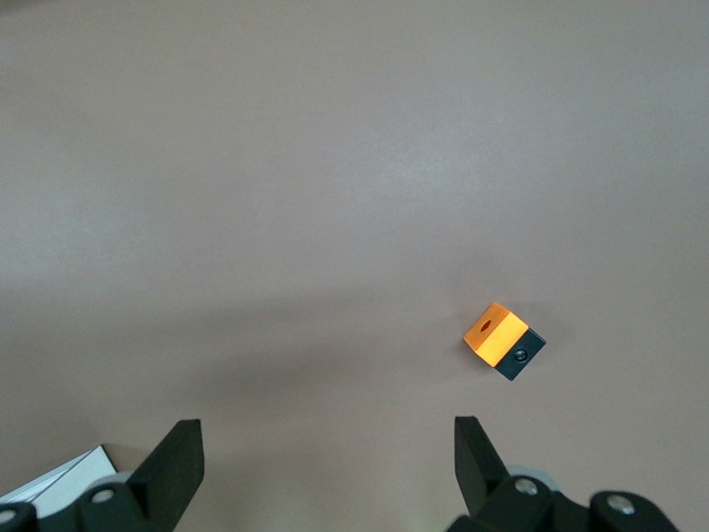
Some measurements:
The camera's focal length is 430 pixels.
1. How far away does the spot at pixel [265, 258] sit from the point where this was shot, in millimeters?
633 mm
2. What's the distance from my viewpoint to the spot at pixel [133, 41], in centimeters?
59.9 cm
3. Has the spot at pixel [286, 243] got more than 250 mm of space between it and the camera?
yes
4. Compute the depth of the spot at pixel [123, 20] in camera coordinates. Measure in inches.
23.4 in
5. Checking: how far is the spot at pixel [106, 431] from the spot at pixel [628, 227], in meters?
0.849 m
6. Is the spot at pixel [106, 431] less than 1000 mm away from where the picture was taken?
yes
